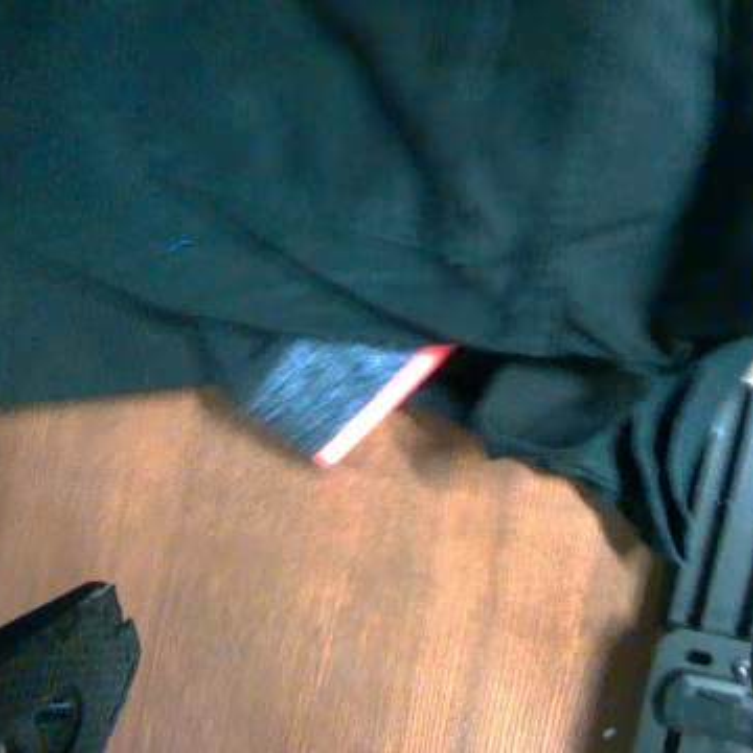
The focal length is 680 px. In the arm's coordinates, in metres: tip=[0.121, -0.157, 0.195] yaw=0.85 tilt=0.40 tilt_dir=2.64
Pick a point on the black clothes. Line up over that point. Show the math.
Black clothes: at (304, 189)
Where the gripper would land: (484, 451)
Gap right in the picture ≈ -0.071 m
Gap up in the picture ≈ 0.099 m
Picture right, in the arm's axes = (cos(yaw), sin(yaw)) = (cos(0.85), sin(0.85)) = (0.660, 0.751)
Picture up, in the arm's axes = (-sin(yaw), cos(yaw)) = (-0.751, 0.660)
Move = gap right · picture right + gap up · picture up = -0.071 · (0.660, 0.751) + 0.099 · (-0.751, 0.660) = (-0.121, 0.012) m
New position = tip + move = (0.121, -0.157) + (-0.121, 0.012) = (0.000, -0.145) m
Distance to move = √((-0.121)² + 0.012²) = 0.122 m
Lined up to begin with (within 0.02 m)? 0.122 ≥ 0.02, so no
